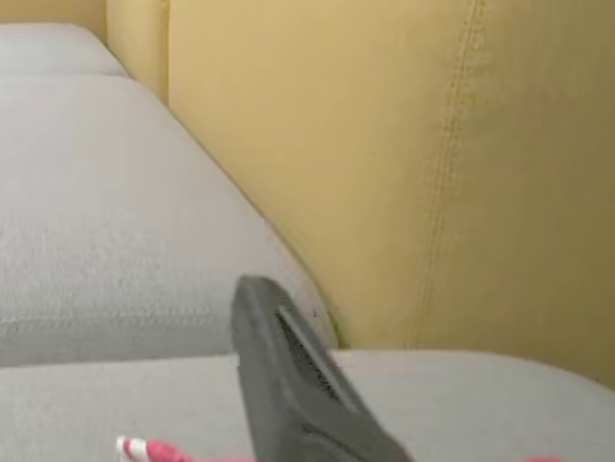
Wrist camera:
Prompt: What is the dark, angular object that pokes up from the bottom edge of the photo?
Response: It looks like a finger of the gripper.

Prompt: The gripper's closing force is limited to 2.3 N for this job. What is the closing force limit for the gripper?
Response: The closing force limit is 2.3 N.

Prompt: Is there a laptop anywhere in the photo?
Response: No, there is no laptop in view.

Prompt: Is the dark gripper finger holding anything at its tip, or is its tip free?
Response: Its tip is free, with nothing held there.

Prompt: For this image, determine the depth of the spot at (x=466, y=90). (Unit: millimetres)
Response: Around 567 mm

Prompt: Depth reading at the spot at pixel (x=257, y=66) (millimetres)?
Response: Around 933 mm

Prompt: Which one is more in the foreground, the spot at pixel (x=166, y=28) or the spot at pixel (x=91, y=291)?
Response: The spot at pixel (x=91, y=291)

